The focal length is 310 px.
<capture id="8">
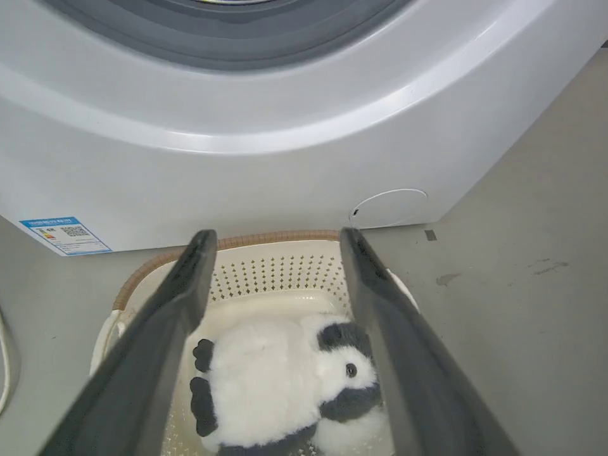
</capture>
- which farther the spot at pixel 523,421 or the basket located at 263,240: The spot at pixel 523,421.
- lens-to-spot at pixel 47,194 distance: 0.315 meters.
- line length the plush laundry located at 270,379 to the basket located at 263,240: 0.145 meters.
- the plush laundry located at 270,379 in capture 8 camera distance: 0.309 meters.
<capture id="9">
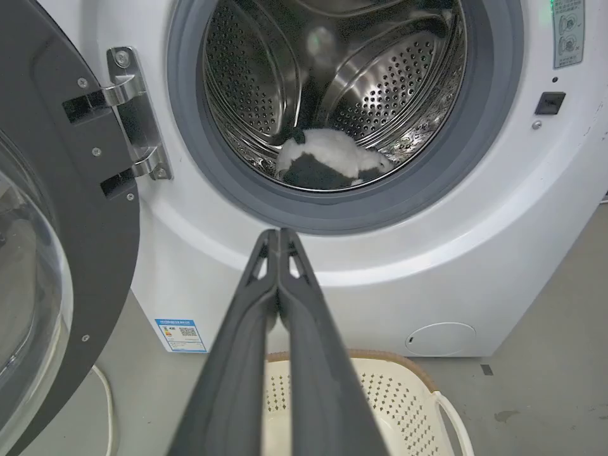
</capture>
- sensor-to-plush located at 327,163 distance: 0.488 meters.
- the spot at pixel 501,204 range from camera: 0.376 meters.
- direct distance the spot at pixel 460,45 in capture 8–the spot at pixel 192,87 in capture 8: 0.229 meters.
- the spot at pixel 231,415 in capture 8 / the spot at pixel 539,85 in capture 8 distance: 0.424 meters.
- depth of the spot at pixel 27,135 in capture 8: 0.246 meters.
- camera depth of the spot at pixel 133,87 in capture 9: 0.282 meters.
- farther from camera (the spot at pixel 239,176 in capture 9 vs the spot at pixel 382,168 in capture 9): The spot at pixel 382,168 in capture 9.
